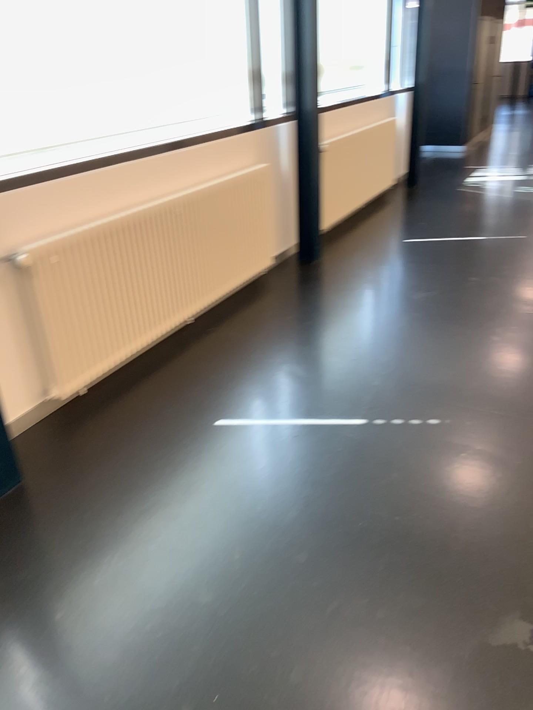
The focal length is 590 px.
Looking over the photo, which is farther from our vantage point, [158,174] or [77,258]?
[158,174]

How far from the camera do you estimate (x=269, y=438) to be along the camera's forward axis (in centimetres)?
264

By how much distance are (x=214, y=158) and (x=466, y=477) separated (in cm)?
263

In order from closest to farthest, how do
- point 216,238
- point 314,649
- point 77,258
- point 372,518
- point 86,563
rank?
point 314,649
point 86,563
point 372,518
point 77,258
point 216,238

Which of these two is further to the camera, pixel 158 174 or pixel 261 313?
pixel 261 313

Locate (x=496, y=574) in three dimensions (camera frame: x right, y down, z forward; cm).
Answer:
(74, 73, 189)

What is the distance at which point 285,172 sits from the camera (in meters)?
4.66

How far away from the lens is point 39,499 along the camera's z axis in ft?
7.62

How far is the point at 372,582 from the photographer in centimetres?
189

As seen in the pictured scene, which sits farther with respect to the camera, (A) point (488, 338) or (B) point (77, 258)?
(A) point (488, 338)

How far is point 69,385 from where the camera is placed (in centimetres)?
292

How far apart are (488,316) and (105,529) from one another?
8.80 ft

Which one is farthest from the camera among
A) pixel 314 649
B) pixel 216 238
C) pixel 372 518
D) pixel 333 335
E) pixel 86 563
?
pixel 216 238

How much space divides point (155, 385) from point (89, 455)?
2.11 ft

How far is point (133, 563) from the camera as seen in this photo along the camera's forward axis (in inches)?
78.9

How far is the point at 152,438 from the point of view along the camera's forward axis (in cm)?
268

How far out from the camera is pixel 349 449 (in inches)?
99.8

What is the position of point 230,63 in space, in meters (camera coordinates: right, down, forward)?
(-0.24, -1.99, 4.15)

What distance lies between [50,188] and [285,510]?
71.0 inches

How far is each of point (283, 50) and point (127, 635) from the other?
403 centimetres

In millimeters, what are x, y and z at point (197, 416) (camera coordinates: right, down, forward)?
(-327, 330, 2836)

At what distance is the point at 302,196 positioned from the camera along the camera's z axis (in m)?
4.79

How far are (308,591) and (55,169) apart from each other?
2178mm
